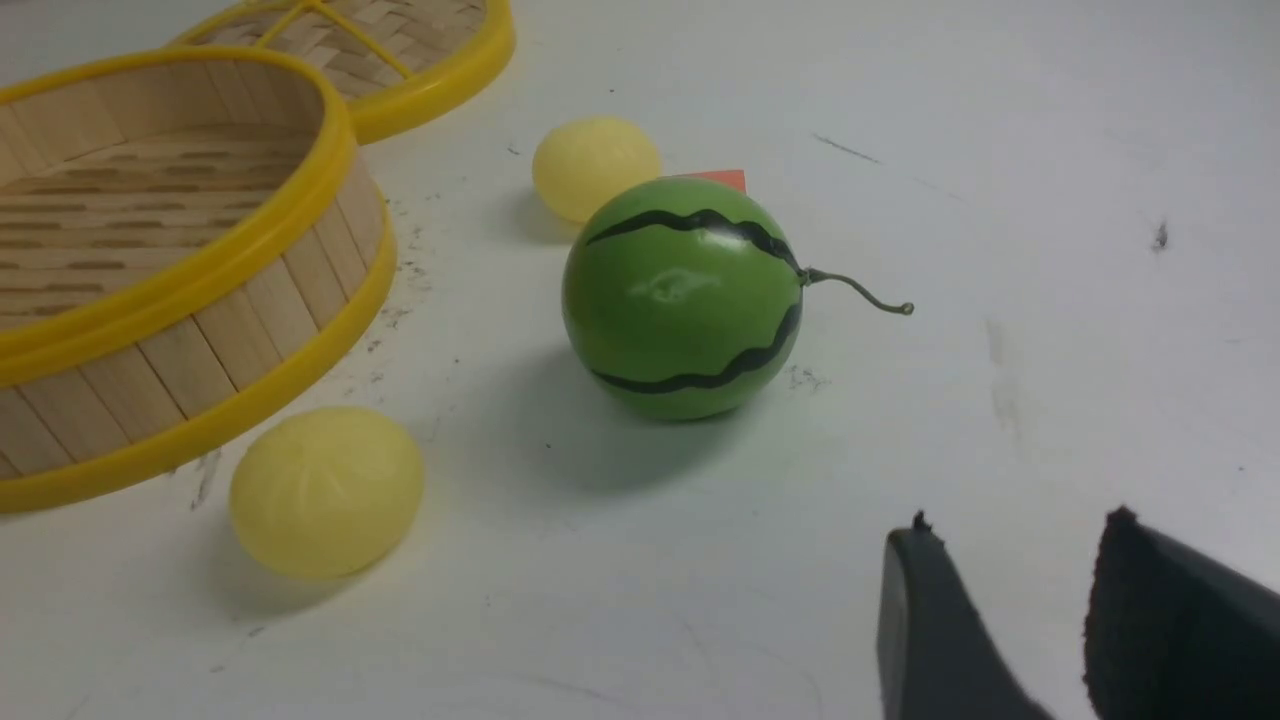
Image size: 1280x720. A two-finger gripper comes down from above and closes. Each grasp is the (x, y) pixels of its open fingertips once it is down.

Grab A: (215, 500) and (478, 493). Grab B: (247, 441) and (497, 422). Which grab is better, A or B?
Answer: A

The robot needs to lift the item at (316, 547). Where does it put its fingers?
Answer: [[215, 578], [455, 446]]

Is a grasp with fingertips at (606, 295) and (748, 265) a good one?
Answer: No

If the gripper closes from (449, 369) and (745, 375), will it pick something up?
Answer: No

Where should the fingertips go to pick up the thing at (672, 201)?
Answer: [[540, 334], [812, 253]]

